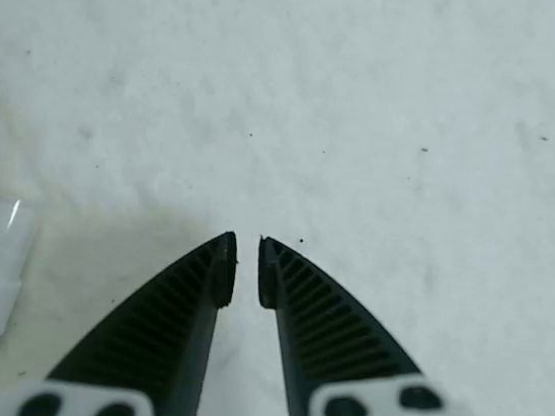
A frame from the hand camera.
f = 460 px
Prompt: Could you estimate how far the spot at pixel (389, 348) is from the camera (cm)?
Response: 9.4 cm

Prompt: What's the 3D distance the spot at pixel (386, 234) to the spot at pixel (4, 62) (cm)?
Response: 14.2 cm

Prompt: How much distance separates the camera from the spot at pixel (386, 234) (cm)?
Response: 15.9 cm

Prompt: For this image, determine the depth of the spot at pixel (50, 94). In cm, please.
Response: 15.2 cm

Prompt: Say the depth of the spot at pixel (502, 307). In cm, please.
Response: 16.1 cm

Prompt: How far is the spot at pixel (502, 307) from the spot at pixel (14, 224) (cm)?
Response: 16.7 cm

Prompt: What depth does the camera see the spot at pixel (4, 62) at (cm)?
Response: 15.2 cm

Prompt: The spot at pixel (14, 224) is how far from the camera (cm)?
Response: 14.9 cm

